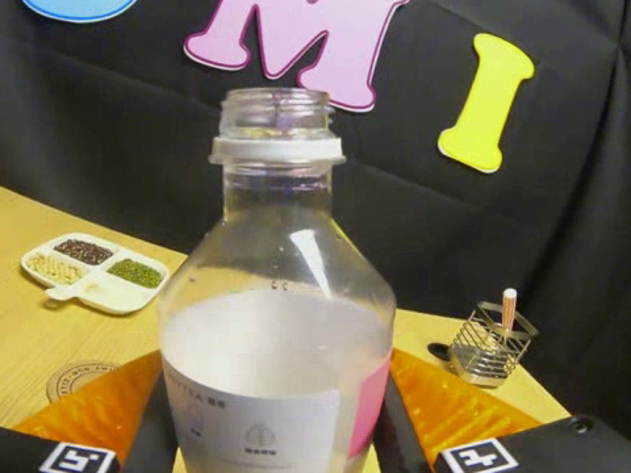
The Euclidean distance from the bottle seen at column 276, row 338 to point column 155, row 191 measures 25.1 inches.
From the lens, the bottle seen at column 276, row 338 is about 3.6 inches away.
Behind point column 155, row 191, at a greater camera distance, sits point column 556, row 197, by 6.2 inches.
